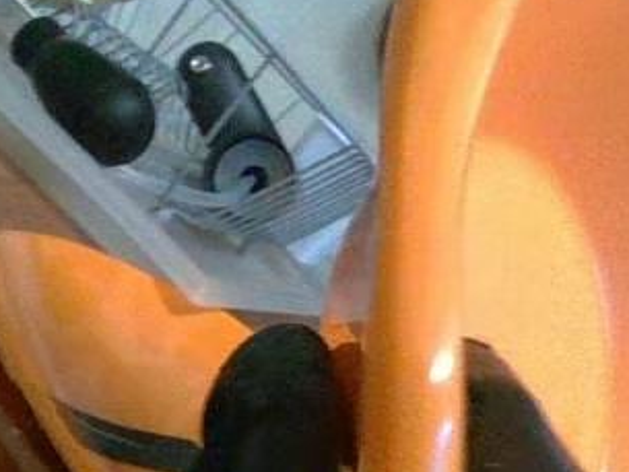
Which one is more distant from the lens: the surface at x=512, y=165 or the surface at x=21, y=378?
the surface at x=21, y=378

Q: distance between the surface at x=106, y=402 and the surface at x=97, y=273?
77 mm

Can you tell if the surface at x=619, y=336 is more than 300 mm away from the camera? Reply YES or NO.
NO

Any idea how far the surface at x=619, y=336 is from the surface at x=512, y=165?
45 mm

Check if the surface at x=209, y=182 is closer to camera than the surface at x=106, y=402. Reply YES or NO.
NO

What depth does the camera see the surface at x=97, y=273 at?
313 mm

